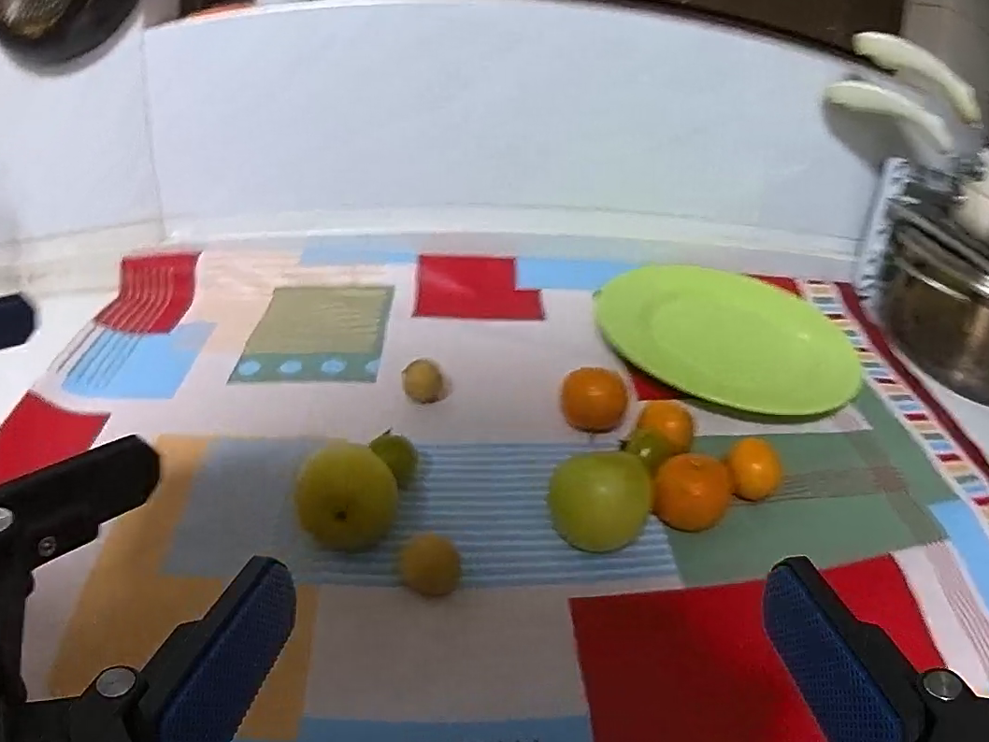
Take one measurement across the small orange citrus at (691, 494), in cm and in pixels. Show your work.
Physical size ~ 3.9 cm
Edges: (690, 531), (694, 454)
Apparent size = sqrt((694 - 690)**2 + (531 - 454)**2) = 77 px
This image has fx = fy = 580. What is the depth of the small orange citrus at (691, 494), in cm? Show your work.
Depth = focal length * physical size / apparent size = 580 * 3.9 / 77 = 29.4 cm
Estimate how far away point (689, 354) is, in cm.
42.4
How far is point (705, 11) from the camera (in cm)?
45.9
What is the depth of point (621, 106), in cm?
45.3
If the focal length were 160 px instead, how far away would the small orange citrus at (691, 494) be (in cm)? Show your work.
Depth = focal length * physical size / apparent size = 160 * 3.9 / 77 = 8.1 cm
